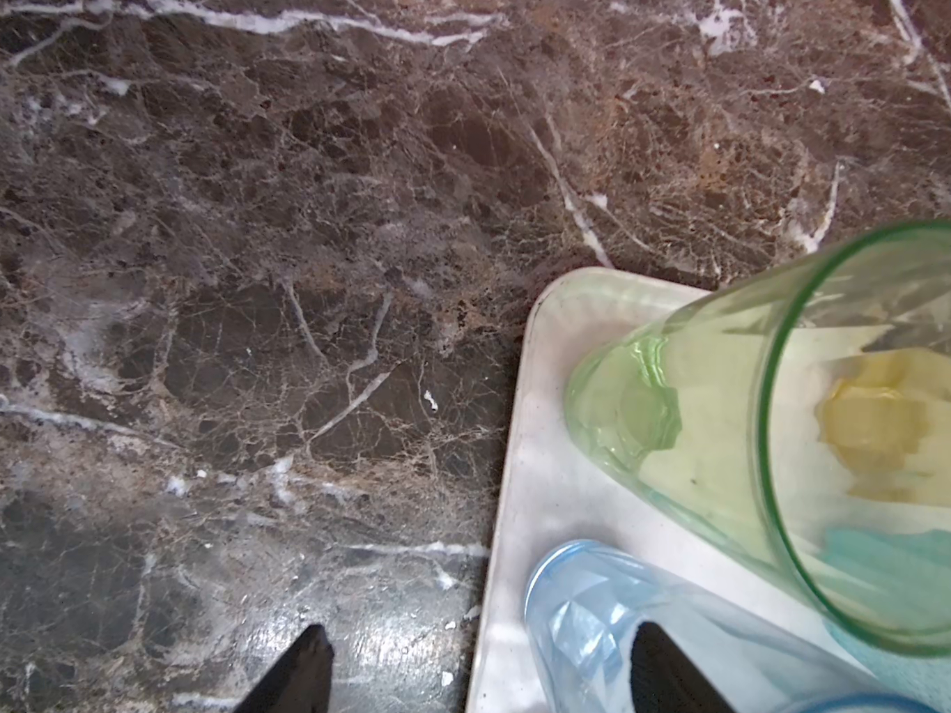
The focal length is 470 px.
- If the gripper were to line up with the tray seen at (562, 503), would it shift left or right? Tell me briefly.
- My answer: right.
- What is the depth gap between the gripper fingertips and the tray, along the approach direction only? Tell me briefly.
- Estimated 117mm.
